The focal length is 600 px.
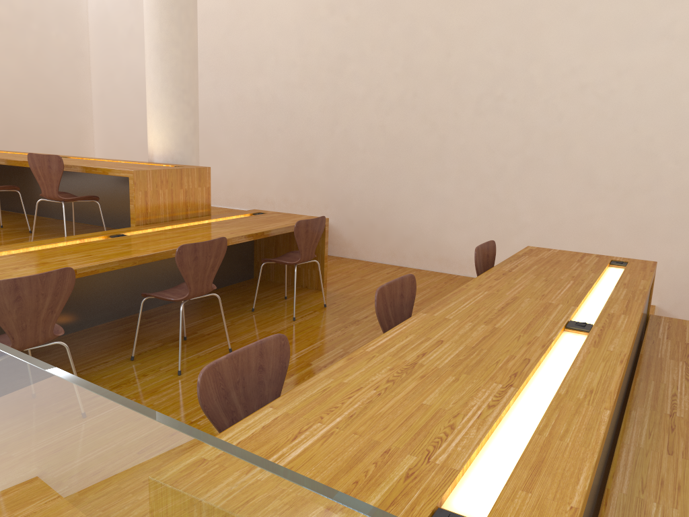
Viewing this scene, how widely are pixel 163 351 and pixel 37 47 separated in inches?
212

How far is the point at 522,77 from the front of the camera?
511 cm

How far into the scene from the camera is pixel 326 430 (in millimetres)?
1396

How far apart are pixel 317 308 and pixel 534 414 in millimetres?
2952

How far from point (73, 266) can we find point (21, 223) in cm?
300

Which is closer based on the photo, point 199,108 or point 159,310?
point 159,310

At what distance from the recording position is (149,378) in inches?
122

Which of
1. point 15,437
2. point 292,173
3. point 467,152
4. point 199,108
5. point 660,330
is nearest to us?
point 15,437

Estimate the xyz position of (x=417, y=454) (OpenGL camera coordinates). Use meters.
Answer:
(0.16, -0.43, -1.31)

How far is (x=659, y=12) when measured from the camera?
4533 millimetres

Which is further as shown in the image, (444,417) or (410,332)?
(410,332)

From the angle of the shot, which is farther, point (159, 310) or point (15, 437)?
point (159, 310)

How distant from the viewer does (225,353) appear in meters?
3.48

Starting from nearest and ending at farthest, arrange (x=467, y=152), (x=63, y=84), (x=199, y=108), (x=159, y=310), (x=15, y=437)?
(x=15, y=437), (x=159, y=310), (x=467, y=152), (x=199, y=108), (x=63, y=84)

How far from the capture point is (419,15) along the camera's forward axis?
5465mm

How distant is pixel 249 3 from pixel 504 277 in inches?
187

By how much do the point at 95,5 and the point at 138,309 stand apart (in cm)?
517

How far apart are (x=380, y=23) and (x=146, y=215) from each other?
9.80ft

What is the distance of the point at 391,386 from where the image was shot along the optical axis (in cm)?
165

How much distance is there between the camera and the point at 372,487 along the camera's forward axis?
46.4 inches

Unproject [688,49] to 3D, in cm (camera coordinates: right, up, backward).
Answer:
(258, 157, -448)

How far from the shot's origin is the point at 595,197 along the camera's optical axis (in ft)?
16.3

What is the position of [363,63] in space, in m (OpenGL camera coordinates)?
(0.18, 1.90, -5.82)
